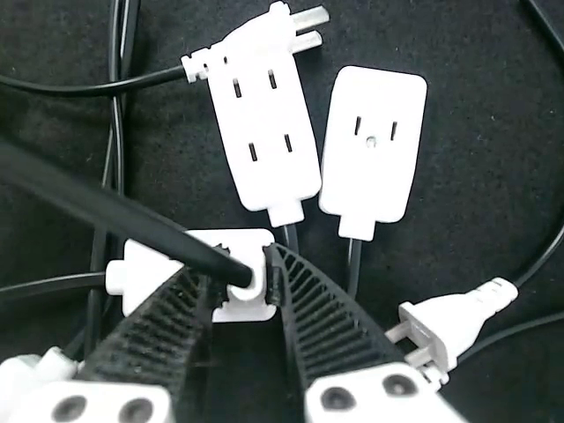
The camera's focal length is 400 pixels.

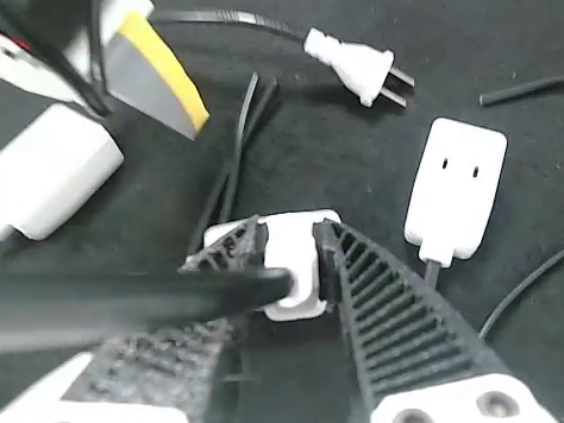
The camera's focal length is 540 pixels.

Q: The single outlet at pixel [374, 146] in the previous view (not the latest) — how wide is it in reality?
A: 2.9 cm
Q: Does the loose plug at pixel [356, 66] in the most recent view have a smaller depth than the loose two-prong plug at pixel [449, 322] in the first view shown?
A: no
